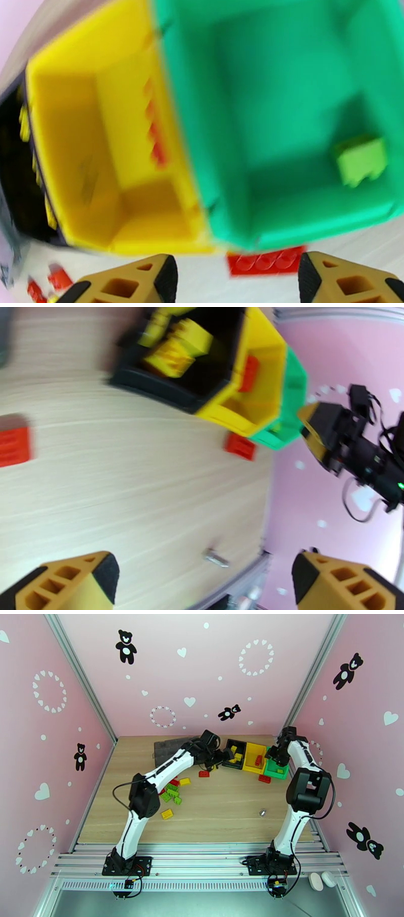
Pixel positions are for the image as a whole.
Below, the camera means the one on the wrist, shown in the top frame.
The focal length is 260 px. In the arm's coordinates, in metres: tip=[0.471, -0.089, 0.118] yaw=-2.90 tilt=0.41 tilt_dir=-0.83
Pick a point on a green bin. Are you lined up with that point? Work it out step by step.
Green bin: at (274, 70)
Going straight down, the gripper lands at: (264, 189)
Gap right in the picture ≈ 0.007 m
Gap up in the picture ≈ 0.088 m
Picture right, in the arm's axes = (cos(yaw), sin(yaw)) = (cos(-2.90), sin(-2.90)) = (-0.971, -0.239)
Picture up, in the arm's axes = (-sin(yaw), cos(yaw)) = (0.239, -0.971)
Move = gap right * picture right + gap up * picture up = 0.007 * (-0.971, -0.239) + 0.088 * (0.239, -0.971) = (0.014, -0.087) m
New position = tip + move = (0.471, -0.089) + (0.014, -0.087) = (0.485, -0.176) m
Distance to move = sqrt(0.014^2 + (-0.087)^2) = 0.088 m
Lined up (within 0.02 m)? 0.088 >= 0.02, so no
